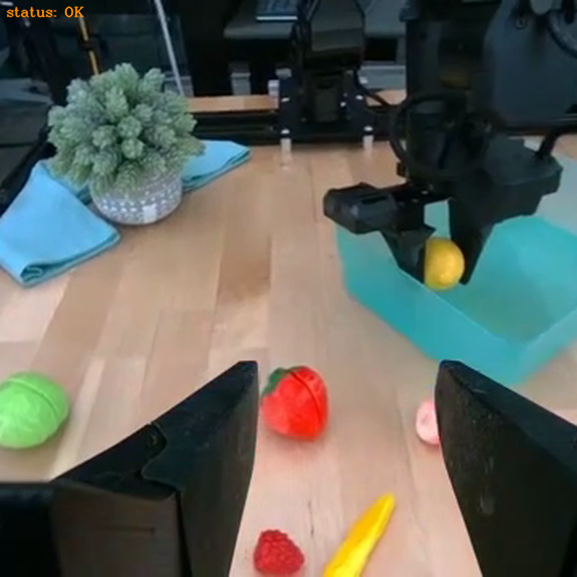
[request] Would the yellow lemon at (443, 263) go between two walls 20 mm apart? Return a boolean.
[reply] false
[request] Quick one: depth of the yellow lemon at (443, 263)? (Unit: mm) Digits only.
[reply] 410
